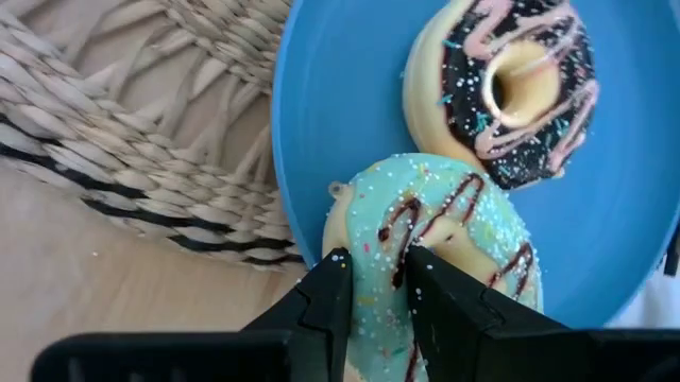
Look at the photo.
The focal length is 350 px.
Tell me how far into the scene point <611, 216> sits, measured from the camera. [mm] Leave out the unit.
175
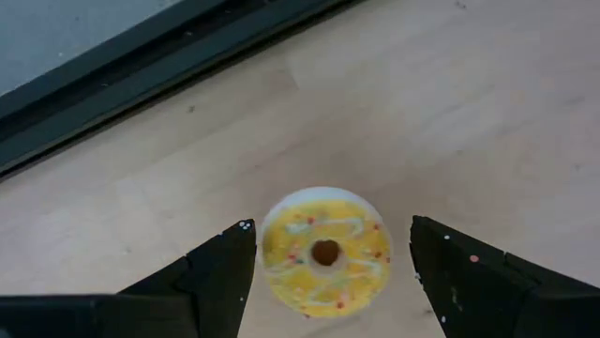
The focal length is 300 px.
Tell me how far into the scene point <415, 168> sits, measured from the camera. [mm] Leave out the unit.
116
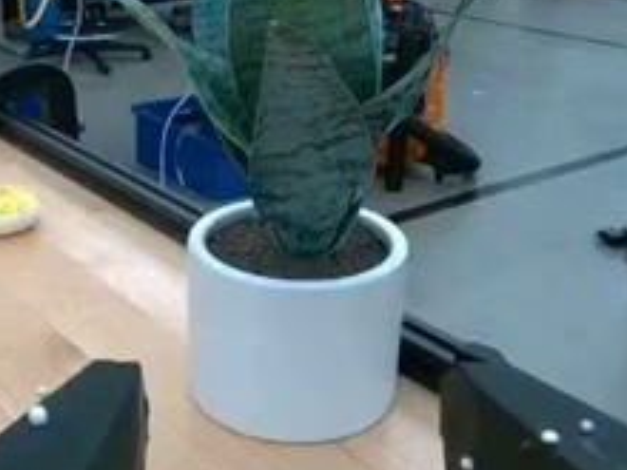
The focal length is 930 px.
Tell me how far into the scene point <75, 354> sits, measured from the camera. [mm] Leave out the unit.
442
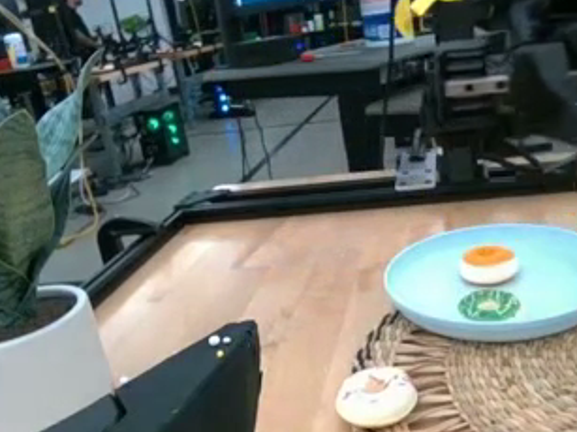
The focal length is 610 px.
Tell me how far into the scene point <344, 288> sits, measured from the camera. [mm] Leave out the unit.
554
